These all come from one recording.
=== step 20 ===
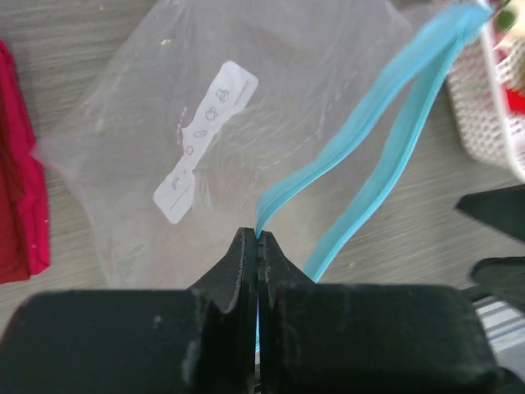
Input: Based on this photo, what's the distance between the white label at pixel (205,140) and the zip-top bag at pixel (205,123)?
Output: About 1.8 cm
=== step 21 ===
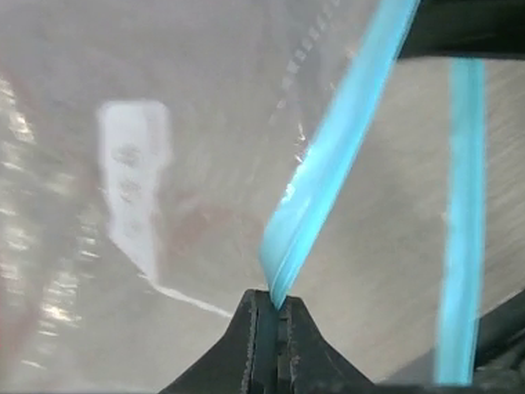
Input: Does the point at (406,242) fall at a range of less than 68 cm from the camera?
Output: Yes
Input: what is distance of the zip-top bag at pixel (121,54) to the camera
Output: About 39.4 cm
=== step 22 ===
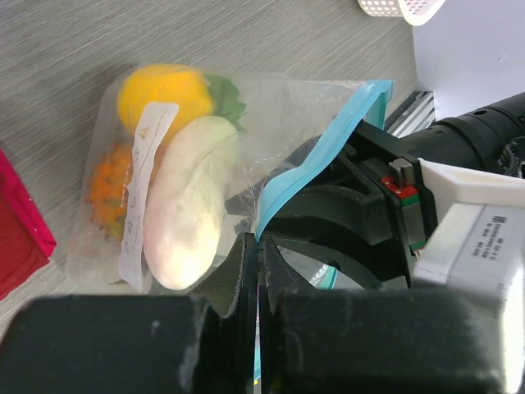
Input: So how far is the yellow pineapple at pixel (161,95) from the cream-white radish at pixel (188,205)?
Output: About 9.3 cm
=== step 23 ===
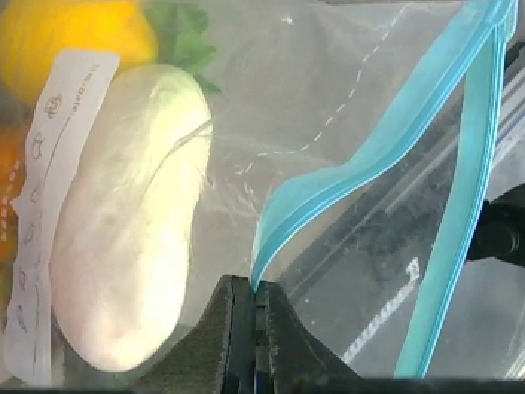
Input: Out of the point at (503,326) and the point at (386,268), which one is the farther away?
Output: The point at (503,326)
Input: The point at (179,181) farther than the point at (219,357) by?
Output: About 13.7 cm
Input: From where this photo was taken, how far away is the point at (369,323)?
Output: About 62.3 cm
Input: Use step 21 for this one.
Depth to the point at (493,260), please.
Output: About 45.6 cm
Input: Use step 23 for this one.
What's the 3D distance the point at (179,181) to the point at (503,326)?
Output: About 81.5 cm
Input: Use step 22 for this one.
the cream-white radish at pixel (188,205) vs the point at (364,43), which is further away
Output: The point at (364,43)
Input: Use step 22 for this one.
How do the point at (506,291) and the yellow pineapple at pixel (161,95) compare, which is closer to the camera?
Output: The point at (506,291)
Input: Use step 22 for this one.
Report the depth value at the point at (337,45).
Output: About 50.1 cm
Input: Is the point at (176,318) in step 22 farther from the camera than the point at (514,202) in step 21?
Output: No
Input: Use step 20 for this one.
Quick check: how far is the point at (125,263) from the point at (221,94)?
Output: About 21.3 cm
